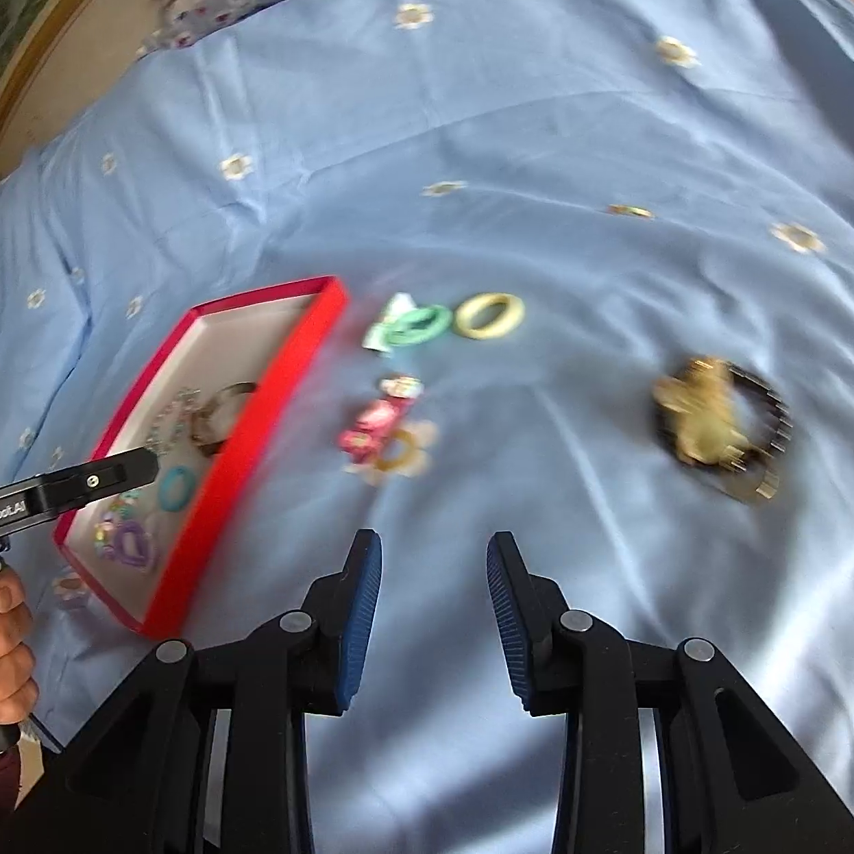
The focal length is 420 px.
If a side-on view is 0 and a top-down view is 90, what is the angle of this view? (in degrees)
44 degrees.
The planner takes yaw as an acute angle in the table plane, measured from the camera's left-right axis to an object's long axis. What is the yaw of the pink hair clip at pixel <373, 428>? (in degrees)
54 degrees.
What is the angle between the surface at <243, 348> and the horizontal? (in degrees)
6 degrees.
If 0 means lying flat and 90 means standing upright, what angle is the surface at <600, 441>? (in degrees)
0 degrees.
